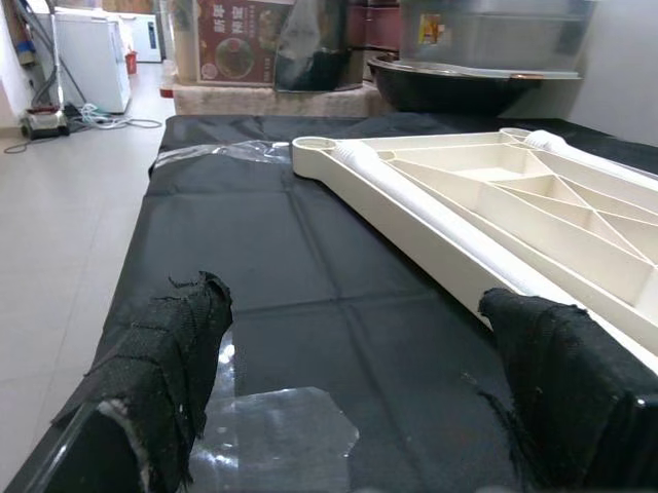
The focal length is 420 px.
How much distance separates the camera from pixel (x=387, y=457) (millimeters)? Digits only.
177
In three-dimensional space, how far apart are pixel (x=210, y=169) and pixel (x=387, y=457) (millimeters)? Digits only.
379
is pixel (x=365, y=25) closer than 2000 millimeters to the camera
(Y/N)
Y
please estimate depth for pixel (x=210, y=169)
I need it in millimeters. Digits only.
470
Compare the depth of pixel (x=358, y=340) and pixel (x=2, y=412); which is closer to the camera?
pixel (x=358, y=340)
